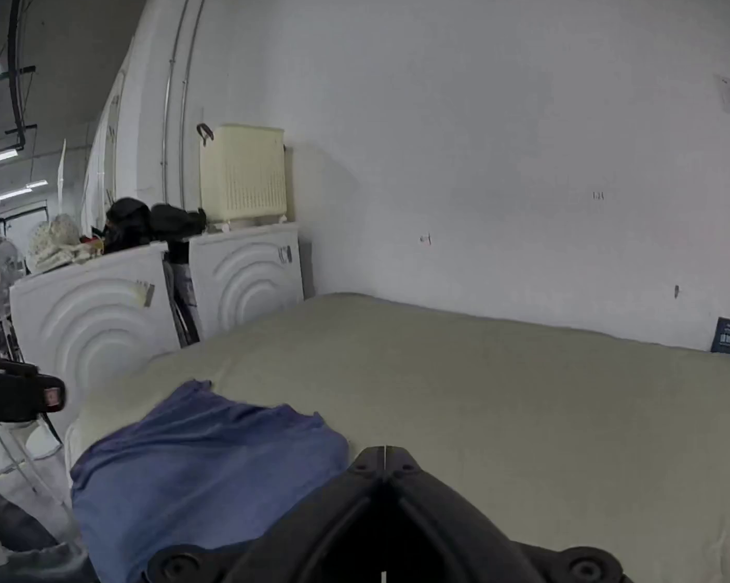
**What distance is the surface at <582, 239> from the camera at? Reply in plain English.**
It's about 81.0 centimeters away.

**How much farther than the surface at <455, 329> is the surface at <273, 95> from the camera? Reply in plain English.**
The surface at <273, 95> is 56.1 centimeters farther back.

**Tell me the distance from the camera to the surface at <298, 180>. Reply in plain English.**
I'd estimate 146.9 centimeters.

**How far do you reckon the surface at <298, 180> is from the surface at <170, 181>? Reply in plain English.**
87.4 centimeters

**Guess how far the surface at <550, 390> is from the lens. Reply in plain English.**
Close to 50.5 centimeters.

